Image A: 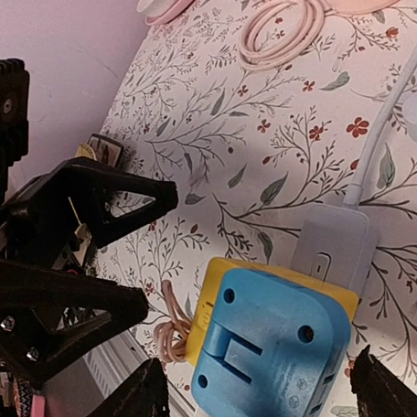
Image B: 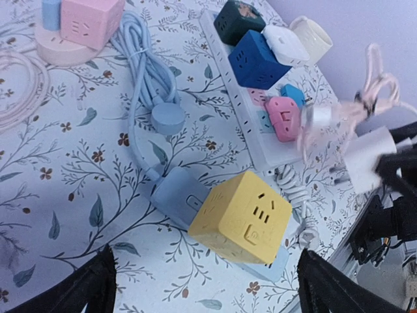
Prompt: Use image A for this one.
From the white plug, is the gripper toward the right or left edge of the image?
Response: left

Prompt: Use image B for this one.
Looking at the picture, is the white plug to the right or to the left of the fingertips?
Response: left

